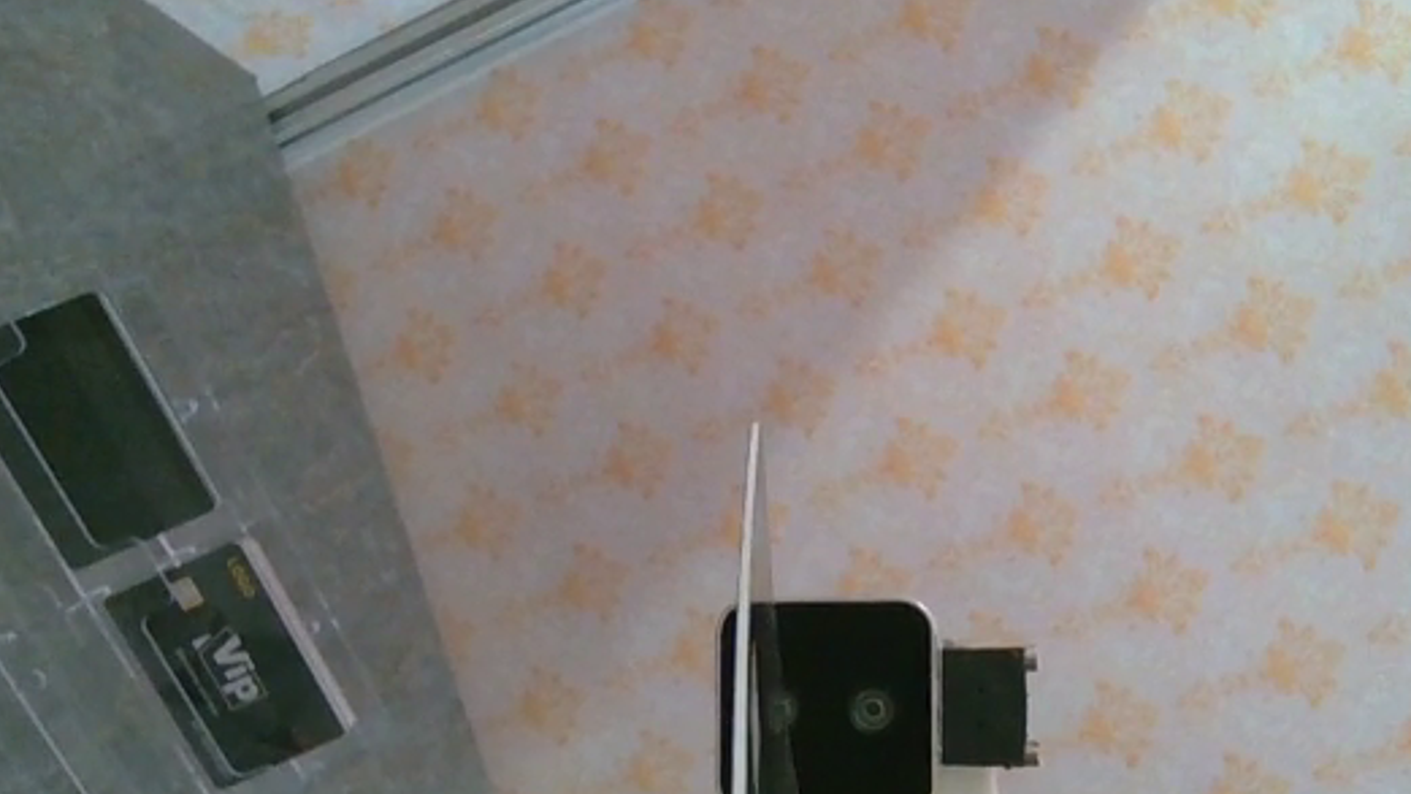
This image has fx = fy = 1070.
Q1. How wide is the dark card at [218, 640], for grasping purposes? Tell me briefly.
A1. The true width of the dark card at [218, 640] is 56 millimetres.

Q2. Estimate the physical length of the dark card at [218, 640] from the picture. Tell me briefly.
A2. The actual length of the dark card at [218, 640] is close to 85 millimetres.

